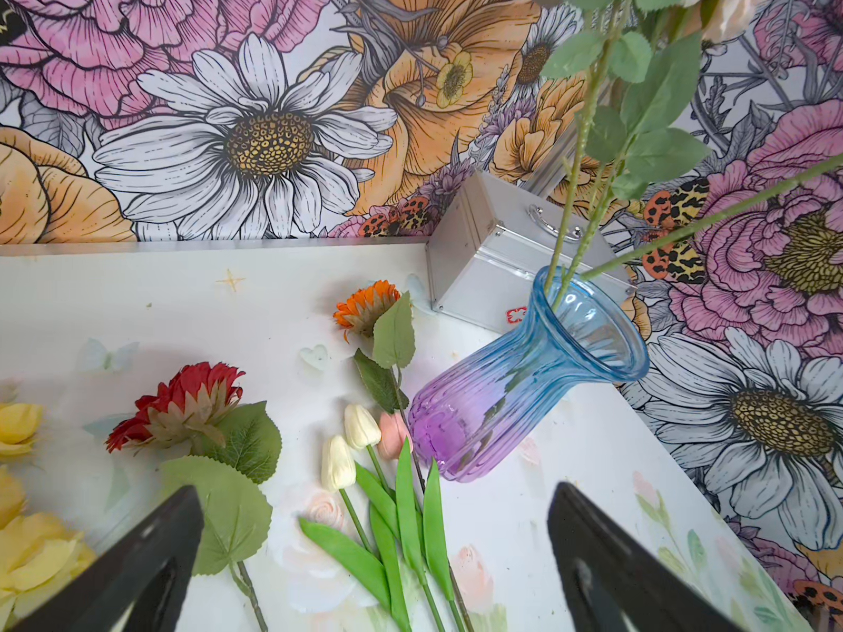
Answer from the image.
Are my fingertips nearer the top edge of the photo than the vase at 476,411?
No.
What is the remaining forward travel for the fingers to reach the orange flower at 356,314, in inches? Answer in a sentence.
The approach depth from the fingertips to the orange flower at 356,314 is about 12.0 in.
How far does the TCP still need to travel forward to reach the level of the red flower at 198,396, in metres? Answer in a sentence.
The along-axis distance from the fingertips to the red flower at 198,396 works out to 0.149 m.
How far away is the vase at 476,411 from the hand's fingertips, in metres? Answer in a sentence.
The gap from the gripper tips to the vase at 476,411 is around 0.258 m.
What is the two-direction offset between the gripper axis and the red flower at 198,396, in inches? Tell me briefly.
The gripper should go 5.4 in left and 3.6 in down.
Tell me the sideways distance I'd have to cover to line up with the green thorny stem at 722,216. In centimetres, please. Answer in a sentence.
The left-right offset of the green thorny stem at 722,216 with respect to the end effector is 33.3 cm right.
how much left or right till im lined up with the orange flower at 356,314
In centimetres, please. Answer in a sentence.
Lining my fingers up with the orange flower at 356,314 takes a sideways move of 2.7 cm left.
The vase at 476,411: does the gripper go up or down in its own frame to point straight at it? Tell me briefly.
The gripper should go down.
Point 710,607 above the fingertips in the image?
No.
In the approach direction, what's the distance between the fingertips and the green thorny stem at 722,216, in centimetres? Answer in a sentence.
The approach depth from the fingertips to the green thorny stem at 722,216 is about 28.1 cm.
